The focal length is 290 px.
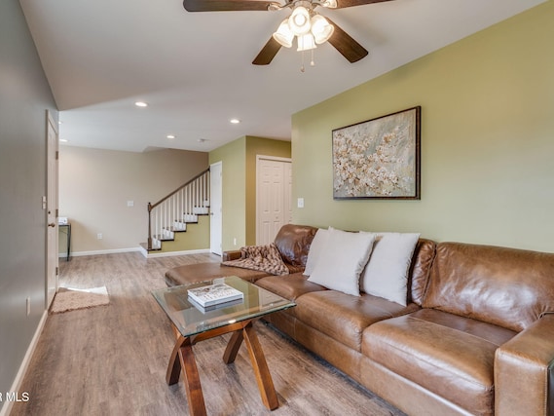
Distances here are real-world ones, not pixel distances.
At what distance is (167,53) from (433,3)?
1957 millimetres

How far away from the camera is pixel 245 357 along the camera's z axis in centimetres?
221

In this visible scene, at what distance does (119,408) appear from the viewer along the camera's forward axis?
1.68m

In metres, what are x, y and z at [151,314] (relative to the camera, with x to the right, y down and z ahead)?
(-1.30, 1.10, 3.08)

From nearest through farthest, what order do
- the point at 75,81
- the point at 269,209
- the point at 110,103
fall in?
the point at 75,81 → the point at 110,103 → the point at 269,209

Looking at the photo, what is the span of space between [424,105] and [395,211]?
959 millimetres

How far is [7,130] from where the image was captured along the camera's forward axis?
1.69 metres

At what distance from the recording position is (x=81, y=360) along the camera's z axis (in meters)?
2.20

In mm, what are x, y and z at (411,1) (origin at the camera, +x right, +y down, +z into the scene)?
(829, -1271, 1754)

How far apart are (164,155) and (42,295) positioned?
15.8 feet

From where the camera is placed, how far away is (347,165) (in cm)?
315

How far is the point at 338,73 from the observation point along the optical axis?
275 centimetres

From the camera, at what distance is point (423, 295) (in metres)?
2.07

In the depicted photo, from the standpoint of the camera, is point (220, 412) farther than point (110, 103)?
No

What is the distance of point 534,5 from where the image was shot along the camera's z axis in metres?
1.79

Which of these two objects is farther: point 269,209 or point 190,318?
point 269,209

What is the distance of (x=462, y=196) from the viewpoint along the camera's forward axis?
220cm

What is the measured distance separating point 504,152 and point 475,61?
0.72 meters

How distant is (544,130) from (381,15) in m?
1.28

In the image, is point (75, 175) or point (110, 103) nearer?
point (110, 103)

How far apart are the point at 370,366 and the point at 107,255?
20.6 feet

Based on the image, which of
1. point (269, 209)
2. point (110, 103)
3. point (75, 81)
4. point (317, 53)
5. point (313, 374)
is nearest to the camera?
point (313, 374)

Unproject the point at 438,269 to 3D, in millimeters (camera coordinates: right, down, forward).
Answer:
(1167, 442, 2045)
